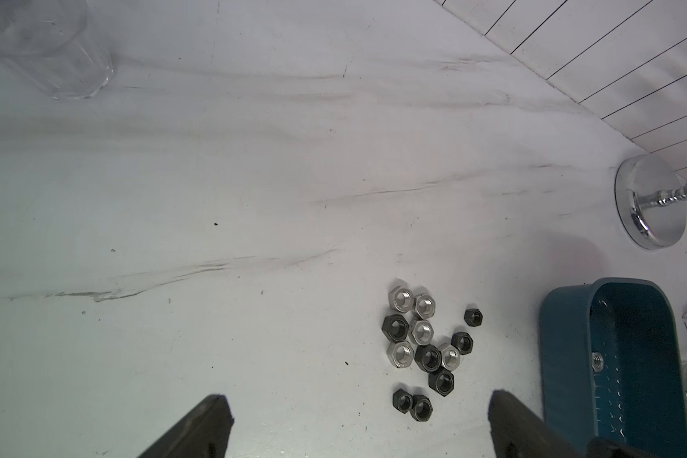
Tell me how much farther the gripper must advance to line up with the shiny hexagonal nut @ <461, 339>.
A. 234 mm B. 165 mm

B. 165 mm

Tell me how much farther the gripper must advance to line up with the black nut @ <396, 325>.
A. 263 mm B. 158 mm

B. 158 mm

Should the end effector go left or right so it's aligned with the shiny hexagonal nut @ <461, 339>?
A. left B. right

B. right

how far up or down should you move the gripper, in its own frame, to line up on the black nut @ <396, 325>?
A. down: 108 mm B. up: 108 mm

A. down: 108 mm

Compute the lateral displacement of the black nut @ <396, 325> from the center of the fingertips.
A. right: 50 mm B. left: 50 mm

A. right: 50 mm

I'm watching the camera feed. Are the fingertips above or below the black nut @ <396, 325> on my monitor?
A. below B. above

A. below

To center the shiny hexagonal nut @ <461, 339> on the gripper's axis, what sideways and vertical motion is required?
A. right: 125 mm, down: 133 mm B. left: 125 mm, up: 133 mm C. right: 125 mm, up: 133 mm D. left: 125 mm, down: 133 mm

A. right: 125 mm, down: 133 mm

